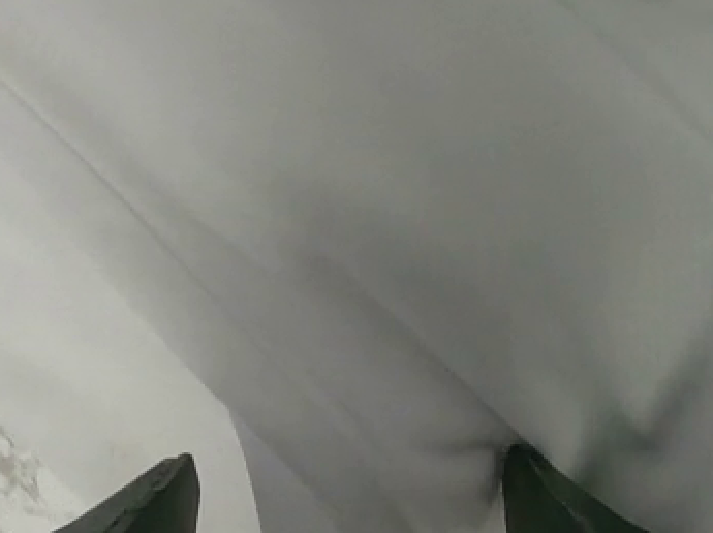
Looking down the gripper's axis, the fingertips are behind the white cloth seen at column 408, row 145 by 3.0 cm.
